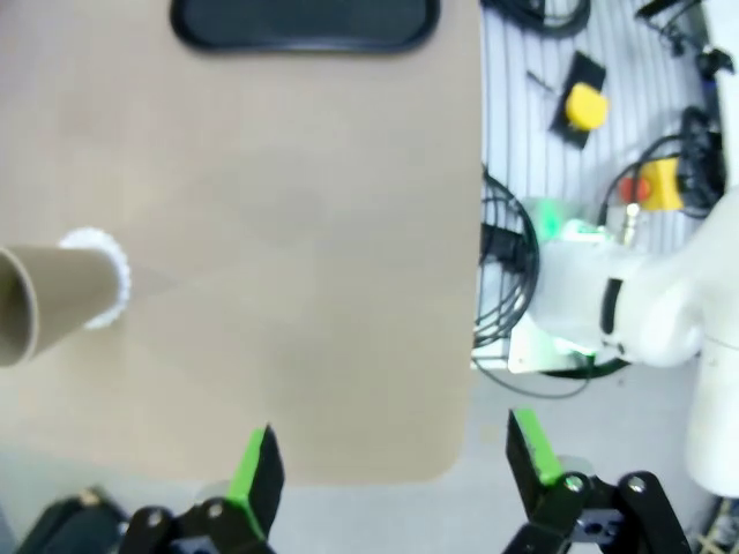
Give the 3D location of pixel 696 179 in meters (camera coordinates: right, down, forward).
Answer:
(0.516, -0.164, 0.505)

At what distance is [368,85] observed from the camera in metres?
0.361

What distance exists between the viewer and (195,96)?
344 millimetres

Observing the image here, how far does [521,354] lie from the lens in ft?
1.780

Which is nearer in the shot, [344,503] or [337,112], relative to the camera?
[337,112]

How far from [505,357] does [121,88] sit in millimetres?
562

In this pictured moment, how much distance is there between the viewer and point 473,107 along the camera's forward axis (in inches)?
14.68

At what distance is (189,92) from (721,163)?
0.787 m

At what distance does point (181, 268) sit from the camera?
0.364 m

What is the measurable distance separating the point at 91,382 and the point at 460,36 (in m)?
0.516

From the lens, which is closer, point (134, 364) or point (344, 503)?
point (134, 364)

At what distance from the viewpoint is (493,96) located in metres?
0.513

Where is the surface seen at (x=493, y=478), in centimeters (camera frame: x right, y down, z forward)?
(43.3, 67.6, 131.6)

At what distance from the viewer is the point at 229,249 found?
14.47 inches

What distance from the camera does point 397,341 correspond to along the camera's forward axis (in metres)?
0.396

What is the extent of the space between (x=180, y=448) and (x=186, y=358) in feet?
0.338

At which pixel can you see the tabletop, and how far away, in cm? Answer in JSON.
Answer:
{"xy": [290, 231], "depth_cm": 37.2}

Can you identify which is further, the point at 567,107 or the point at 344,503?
the point at 344,503

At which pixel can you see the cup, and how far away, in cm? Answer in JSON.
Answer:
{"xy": [52, 305], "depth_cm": 22.6}
